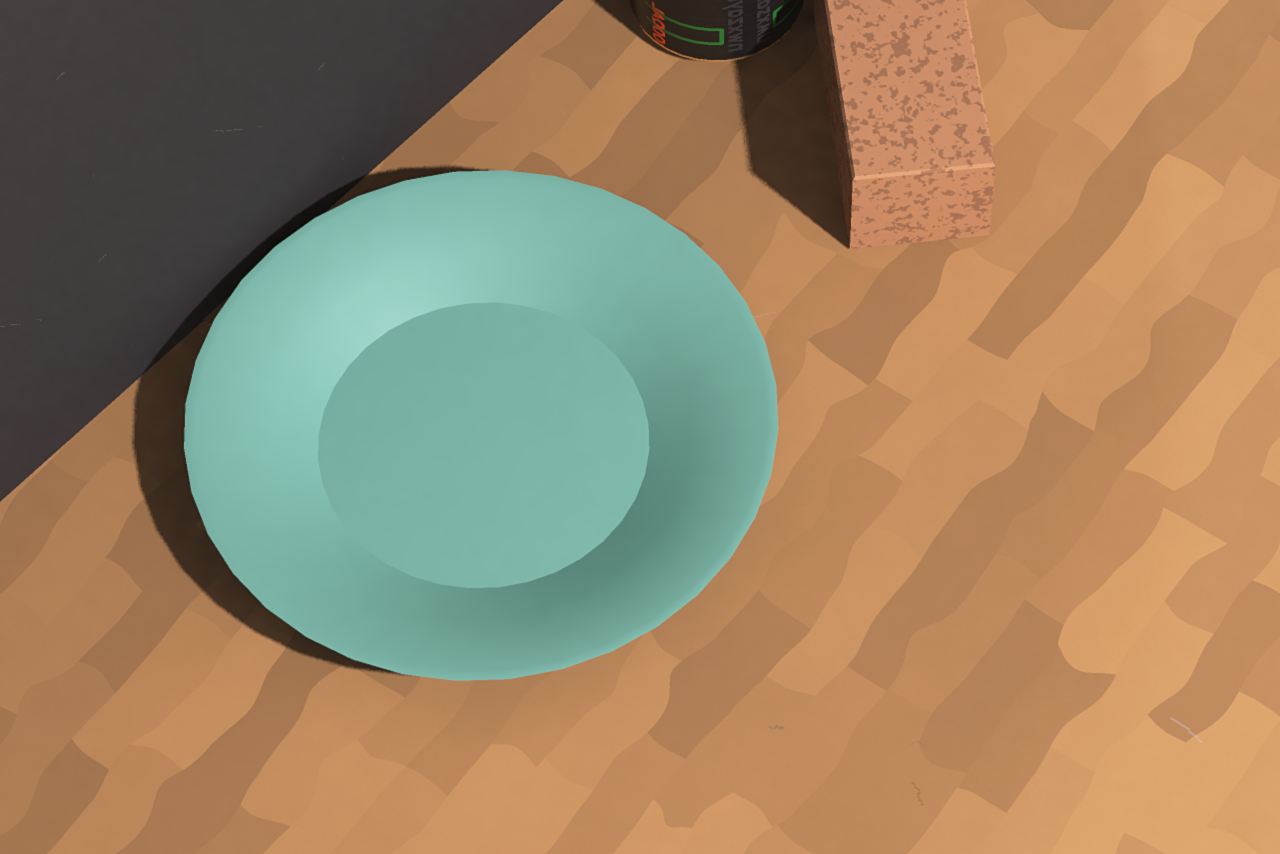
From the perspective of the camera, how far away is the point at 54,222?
3.737 feet

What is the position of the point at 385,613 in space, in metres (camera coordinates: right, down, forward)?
(-0.070, 0.051, 1.174)

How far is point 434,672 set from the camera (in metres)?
1.157

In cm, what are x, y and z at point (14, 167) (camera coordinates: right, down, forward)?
(-16.1, -6.7, 110.7)

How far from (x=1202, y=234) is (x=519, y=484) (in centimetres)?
21.4

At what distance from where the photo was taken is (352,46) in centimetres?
120.8

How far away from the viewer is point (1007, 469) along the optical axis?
120.7 centimetres

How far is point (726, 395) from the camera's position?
1205 mm

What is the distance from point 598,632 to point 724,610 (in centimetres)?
4.1

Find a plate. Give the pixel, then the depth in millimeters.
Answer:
[481, 425], 1213 millimeters

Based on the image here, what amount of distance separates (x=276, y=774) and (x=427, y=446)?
0.108 meters

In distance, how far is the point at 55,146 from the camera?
1.116 meters

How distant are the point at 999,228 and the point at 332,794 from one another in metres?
0.260

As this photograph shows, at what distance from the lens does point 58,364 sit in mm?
1187

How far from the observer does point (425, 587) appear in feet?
3.888

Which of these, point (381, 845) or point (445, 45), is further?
point (445, 45)

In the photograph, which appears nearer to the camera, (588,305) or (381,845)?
(381,845)
